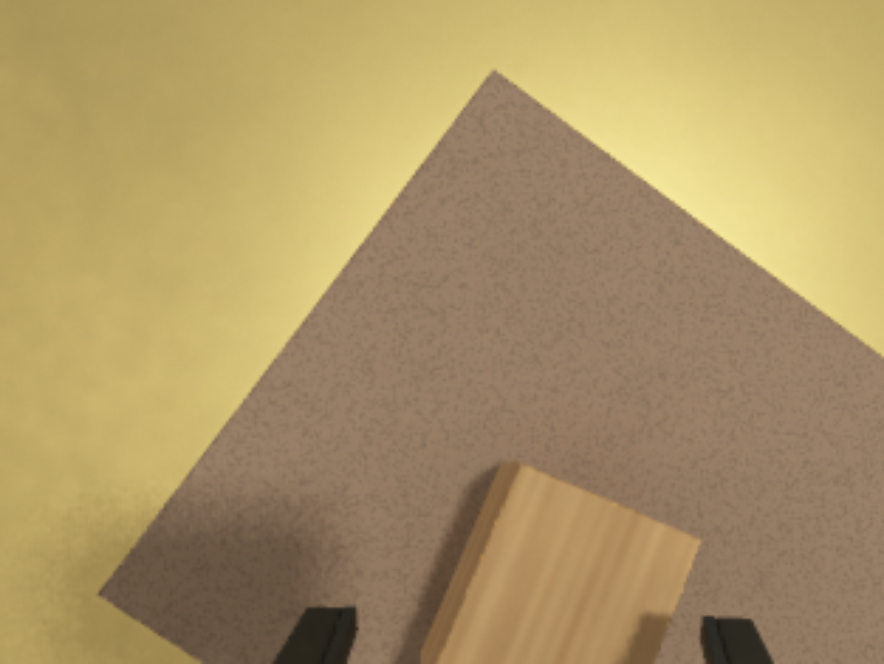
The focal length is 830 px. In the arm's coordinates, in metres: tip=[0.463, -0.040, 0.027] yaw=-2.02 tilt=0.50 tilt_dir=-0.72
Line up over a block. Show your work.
Block: pixel (554, 617)
Spot straight below the gripper: (517, 603)
Offset right in the picture ~ 0.007 m
Offset up in the picture ~ -0.002 m
Picture right, in the arm's axes = (cos(yaw), sin(yaw)) = (cos(-2.02), sin(-2.02)) = (-0.434, -0.901)
Picture up, in the arm's axes = (-sin(yaw), cos(yaw)) = (0.901, -0.434)
Move = offset right * picture right + offset up * picture up = 0.007 * (-0.434, -0.901) + (-0.002) * (0.901, -0.434) = (-0.005, -0.005) m
New position = tip + move = (0.463, -0.040) + (-0.005, -0.005) = (0.458, -0.045) m
Distance to move = sqrt((-0.005)**2 + (-0.005)**2) = 0.007 m
Already lined up (within 0.02 m)? 0.007 < 0.02, so yes
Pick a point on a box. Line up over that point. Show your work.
Box: pixel (628, 405)
Spot straight below the gripper: (517, 603)
Offset right in the picture ~ 0.032 m
Offset up in the picture ~ 0.043 m
Picture right, in the arm's axes = (cos(yaw), sin(yaw)) = (cos(-2.02), sin(-2.02)) = (-0.434, -0.901)
Picture up, in the arm's axes = (-sin(yaw), cos(yaw)) = (0.901, -0.434)
Move = offset right * picture right + offset up * picture up = 0.032 * (-0.434, -0.901) + 0.043 * (0.901, -0.434) = (0.025, -0.047) m
New position = tip + move = (0.463, -0.040) + (0.025, -0.047) = (0.488, -0.087) m
Distance to move = sqrt(0.025**2 + (-0.047)**2) = 0.053 m
Already lined up (within 0.02 m)? 0.053 >= 0.02, so no
